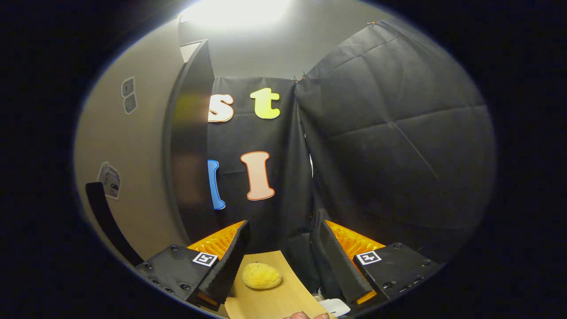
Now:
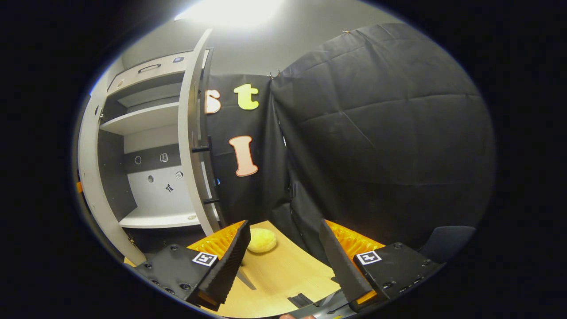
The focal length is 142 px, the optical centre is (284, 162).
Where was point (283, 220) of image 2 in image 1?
[299, 251]
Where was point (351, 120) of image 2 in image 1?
[405, 136]
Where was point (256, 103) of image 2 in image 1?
[277, 111]
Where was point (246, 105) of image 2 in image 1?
[265, 113]
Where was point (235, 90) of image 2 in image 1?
[252, 95]
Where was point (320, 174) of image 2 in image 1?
[353, 208]
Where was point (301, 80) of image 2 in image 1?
[331, 81]
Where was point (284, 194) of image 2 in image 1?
[304, 223]
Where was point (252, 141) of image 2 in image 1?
[269, 158]
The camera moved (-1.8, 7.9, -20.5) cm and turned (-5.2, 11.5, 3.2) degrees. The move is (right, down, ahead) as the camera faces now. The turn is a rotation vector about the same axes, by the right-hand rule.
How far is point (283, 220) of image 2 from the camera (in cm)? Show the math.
Same point in image 1: (299, 251)
Lens distortion: too large to triangulate
Depth ≈ 102.7 cm
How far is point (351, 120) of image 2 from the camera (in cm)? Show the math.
Same point in image 1: (405, 136)
Lens distortion: too large to triangulate
Depth ≈ 54.4 cm
